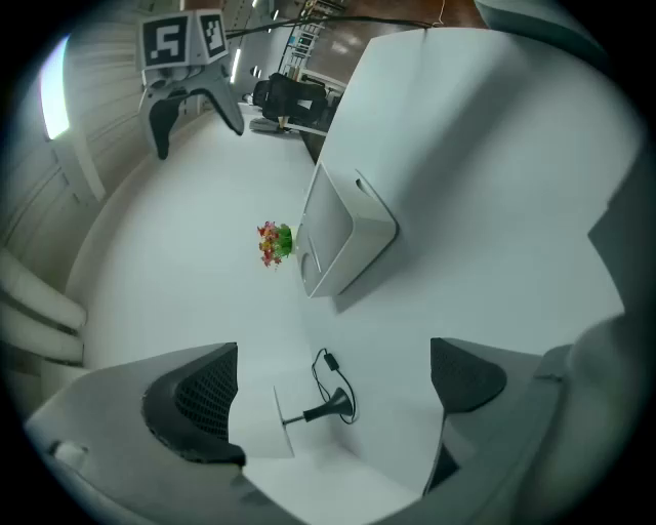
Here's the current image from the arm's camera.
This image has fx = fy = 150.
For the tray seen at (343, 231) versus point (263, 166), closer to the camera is the tray seen at (343, 231).
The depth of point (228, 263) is 0.972m.
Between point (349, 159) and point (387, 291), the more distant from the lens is point (349, 159).
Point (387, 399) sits 0.239m from the camera.
